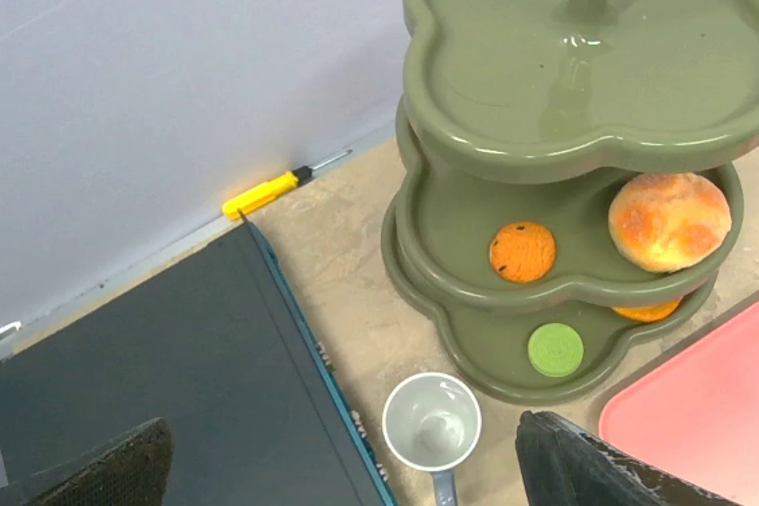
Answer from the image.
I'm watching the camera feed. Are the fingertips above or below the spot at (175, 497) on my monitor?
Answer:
above
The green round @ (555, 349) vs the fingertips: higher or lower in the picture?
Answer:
higher
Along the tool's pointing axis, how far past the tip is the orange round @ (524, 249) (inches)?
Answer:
7.9 inches
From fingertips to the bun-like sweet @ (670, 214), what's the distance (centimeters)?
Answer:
26.5 centimeters
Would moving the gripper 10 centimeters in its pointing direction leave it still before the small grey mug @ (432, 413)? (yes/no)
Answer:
yes
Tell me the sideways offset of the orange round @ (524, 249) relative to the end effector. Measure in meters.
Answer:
0.096 meters right
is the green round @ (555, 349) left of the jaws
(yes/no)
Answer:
no
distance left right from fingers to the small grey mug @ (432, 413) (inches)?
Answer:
1.7 inches right
